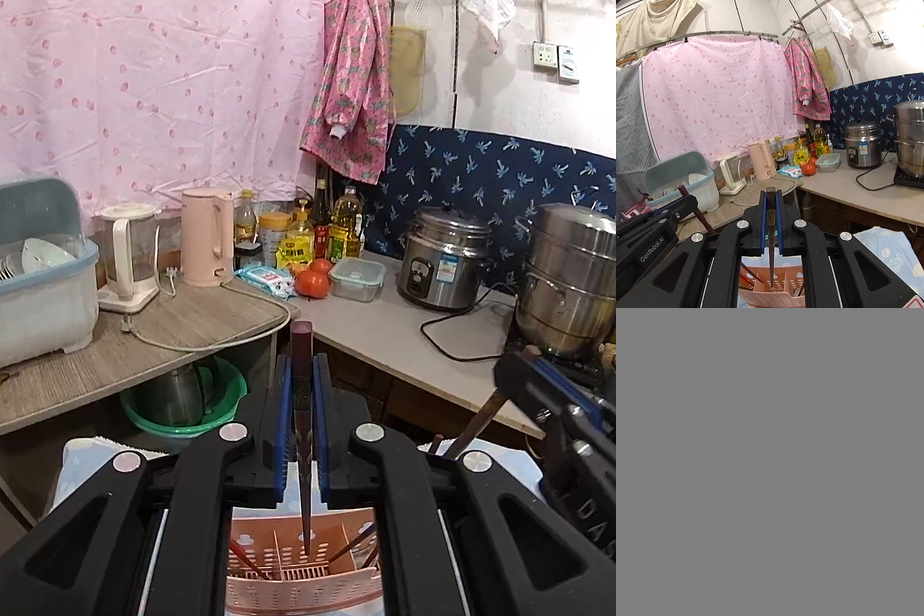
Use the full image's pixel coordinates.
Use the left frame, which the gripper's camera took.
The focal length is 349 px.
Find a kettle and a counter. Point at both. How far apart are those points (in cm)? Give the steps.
Kettle: pixel (205, 238), depth: about 85.4 cm
Counter: pixel (188, 326), depth: about 70.7 cm
Gap across the image: about 20.0 cm
Depth gap = 85.4 - 70.7 = 14.7 cm
Total distance = sqrt(gap across the image^2 + depth gap^2) = sqrt(20.0^2 + 14.7^2) = 24.8 cm
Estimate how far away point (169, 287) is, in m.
0.871
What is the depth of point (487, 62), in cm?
94.1
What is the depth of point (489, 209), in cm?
100.1
